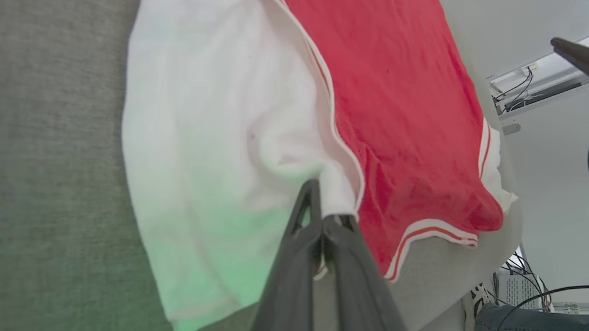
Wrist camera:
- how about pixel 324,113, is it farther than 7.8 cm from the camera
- Yep
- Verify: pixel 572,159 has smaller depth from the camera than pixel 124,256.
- Nope
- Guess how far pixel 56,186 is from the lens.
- That's 10.2 cm.
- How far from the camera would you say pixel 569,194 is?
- Estimated at 119.1 cm.
